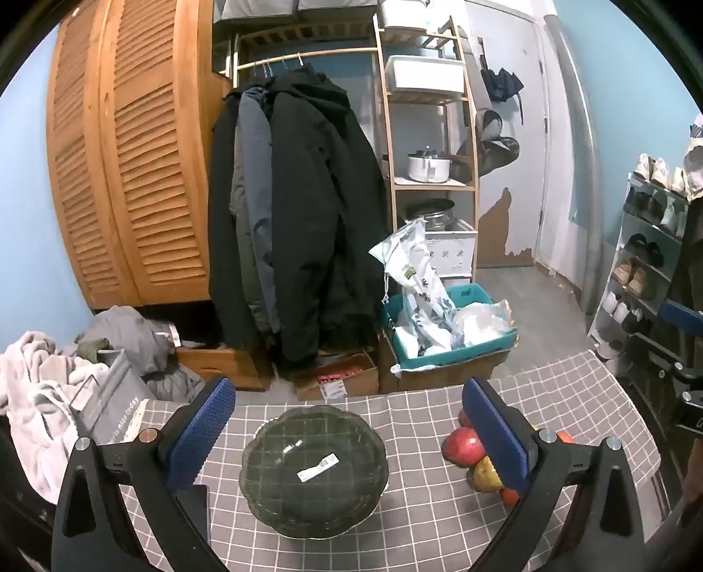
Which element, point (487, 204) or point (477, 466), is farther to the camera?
point (487, 204)

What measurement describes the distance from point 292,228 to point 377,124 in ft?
2.243

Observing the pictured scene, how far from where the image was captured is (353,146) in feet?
2.636

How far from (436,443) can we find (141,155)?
0.997 metres

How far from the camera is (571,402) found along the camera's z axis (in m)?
0.423

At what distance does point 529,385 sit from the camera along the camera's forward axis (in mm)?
474

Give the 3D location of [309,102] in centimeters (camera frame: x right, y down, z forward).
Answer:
(-10.3, -46.1, 57.1)

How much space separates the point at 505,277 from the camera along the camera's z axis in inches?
65.92

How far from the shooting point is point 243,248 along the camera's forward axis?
0.614 m

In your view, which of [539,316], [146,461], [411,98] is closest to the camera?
[146,461]

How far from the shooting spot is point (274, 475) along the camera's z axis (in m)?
0.372

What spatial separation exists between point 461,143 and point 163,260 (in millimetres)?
1178

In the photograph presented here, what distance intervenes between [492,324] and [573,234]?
4.562 feet

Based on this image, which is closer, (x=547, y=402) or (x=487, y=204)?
(x=547, y=402)

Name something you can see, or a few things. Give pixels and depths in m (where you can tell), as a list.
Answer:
- dark glass bowl [314, 469]
- grey checked tablecloth [411, 424]: 0.446 m

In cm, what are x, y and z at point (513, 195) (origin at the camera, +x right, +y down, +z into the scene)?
(109.7, -62.7, 156.3)

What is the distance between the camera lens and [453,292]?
877 mm

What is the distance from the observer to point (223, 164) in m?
0.581
